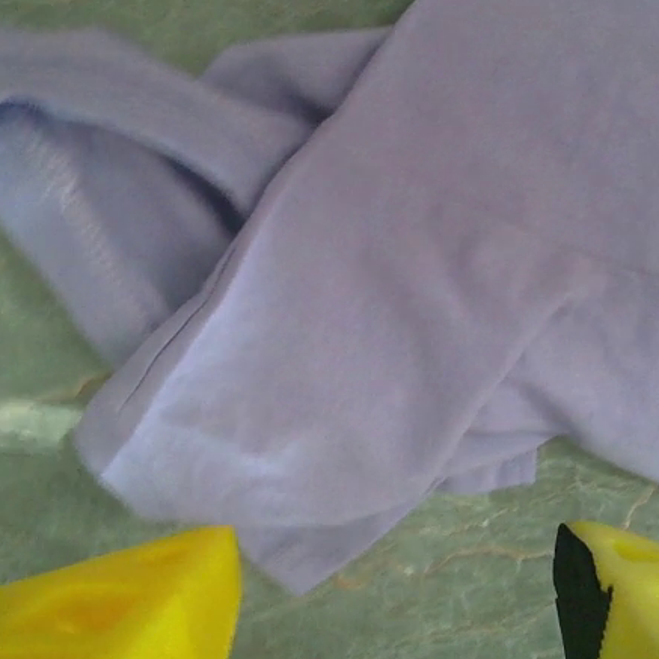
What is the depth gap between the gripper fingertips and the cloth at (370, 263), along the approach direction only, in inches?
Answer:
Roughly 4.4 in ahead of the tips.
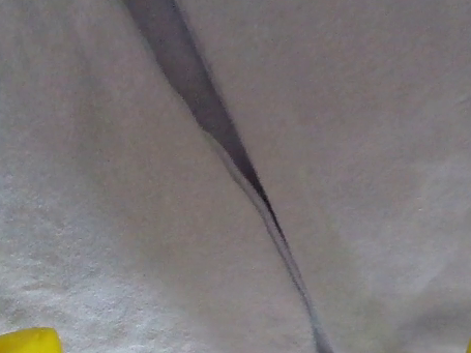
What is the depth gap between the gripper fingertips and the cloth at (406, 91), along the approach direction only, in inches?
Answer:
Roughly 1.1 in ahead of the tips.
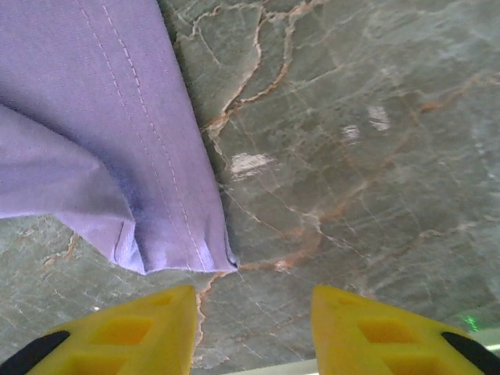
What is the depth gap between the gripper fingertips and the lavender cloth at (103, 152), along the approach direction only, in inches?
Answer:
Roughly 1.2 in ahead of the tips.
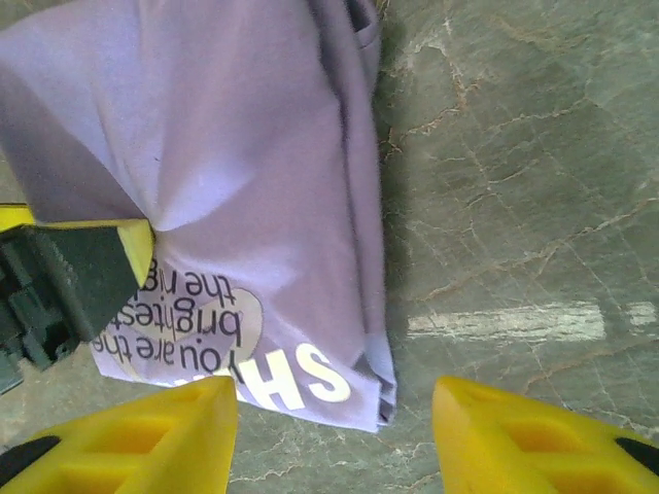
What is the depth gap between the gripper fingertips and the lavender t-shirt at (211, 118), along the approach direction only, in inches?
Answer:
Roughly 3.7 in ahead of the tips.
